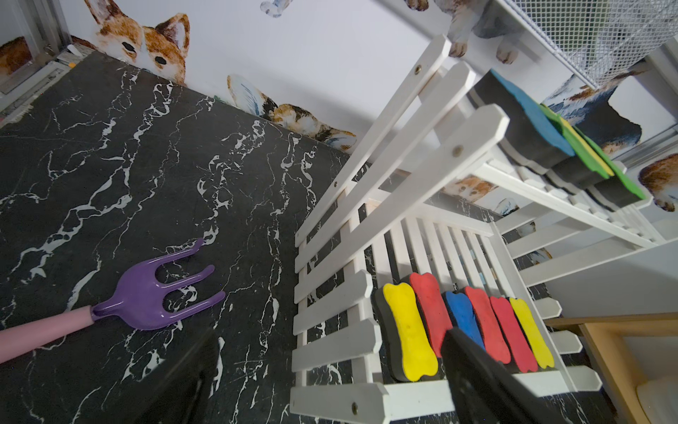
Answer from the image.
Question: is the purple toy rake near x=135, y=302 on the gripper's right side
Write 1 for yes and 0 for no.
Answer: 0

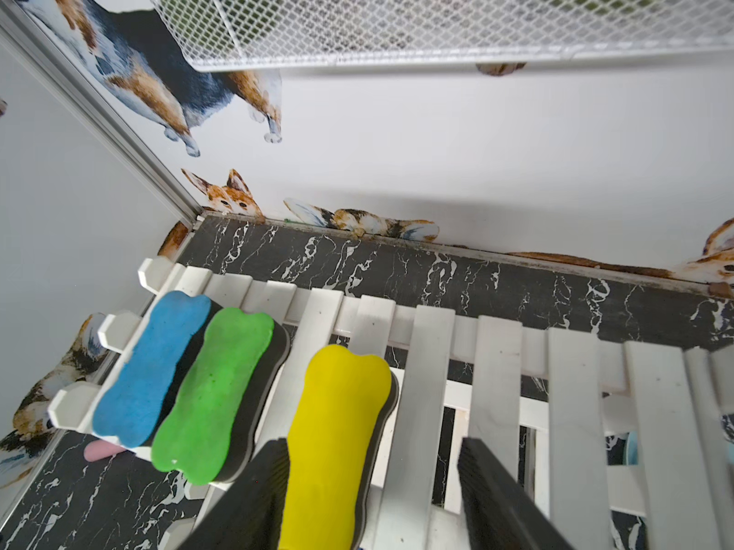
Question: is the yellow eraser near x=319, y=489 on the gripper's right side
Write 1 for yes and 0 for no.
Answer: 0

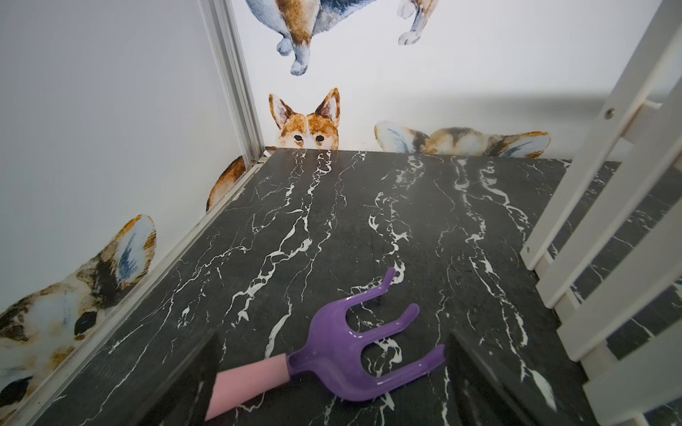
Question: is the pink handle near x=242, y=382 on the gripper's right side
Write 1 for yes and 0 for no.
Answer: 0

